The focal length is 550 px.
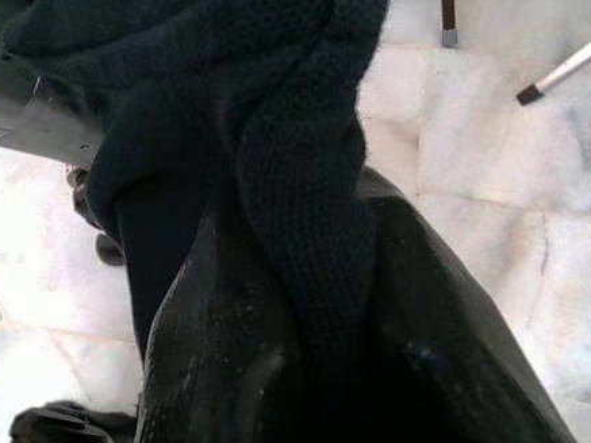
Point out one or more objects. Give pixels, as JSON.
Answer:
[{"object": "black garment", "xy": [310, 160]}]

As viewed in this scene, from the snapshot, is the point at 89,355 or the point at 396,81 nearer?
the point at 89,355

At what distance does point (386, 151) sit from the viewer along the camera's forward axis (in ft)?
2.904

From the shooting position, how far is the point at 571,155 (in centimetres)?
89.3

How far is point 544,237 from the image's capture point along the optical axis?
2.799 feet

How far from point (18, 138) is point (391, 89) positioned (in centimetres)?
71.5

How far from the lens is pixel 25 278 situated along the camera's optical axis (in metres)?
0.795

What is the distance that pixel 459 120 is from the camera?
0.903m

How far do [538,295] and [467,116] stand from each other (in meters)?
0.296

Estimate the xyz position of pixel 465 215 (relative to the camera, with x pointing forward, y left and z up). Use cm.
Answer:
(85.9, -25.7, 0.9)

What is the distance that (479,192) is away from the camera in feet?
2.851

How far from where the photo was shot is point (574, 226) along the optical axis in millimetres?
860

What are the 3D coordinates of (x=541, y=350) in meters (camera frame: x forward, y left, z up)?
(0.806, -0.345, -0.182)

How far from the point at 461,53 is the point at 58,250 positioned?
2.388 feet

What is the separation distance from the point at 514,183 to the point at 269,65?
88.5 centimetres

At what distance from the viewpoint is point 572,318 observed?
82.1cm

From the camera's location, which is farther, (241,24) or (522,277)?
(522,277)

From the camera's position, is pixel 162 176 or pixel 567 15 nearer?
pixel 162 176
